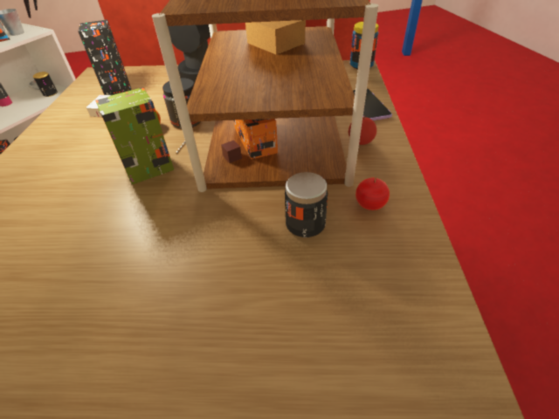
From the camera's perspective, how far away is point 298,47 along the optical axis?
78.7cm

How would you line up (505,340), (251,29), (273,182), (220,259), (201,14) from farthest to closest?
(505,340), (251,29), (273,182), (220,259), (201,14)

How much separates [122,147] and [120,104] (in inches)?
3.14

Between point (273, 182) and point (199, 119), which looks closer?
point (199, 119)

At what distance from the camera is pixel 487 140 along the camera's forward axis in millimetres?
2012

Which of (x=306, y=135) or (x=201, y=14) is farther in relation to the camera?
(x=306, y=135)

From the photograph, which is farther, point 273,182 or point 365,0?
point 273,182

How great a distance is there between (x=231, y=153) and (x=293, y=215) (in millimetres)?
237

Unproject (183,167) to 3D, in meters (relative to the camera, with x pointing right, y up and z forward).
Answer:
(-0.207, 0.092, 0.763)

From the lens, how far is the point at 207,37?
40.17 inches

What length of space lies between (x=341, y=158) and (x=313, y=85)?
0.544ft

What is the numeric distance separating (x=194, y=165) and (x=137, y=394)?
15.00 inches

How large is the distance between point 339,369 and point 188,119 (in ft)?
1.47

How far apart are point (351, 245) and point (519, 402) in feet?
2.99

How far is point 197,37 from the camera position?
96.2 cm

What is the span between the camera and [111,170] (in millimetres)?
764

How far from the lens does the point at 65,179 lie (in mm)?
748

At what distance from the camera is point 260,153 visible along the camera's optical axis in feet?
2.45

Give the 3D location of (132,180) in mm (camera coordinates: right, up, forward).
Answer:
(-300, 60, 720)

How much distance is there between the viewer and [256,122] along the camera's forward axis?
2.307 feet

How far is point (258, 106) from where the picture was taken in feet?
1.97

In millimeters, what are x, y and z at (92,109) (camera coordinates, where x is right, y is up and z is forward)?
(-488, 261, 919)

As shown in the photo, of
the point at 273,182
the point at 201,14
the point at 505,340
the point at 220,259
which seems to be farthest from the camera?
the point at 505,340
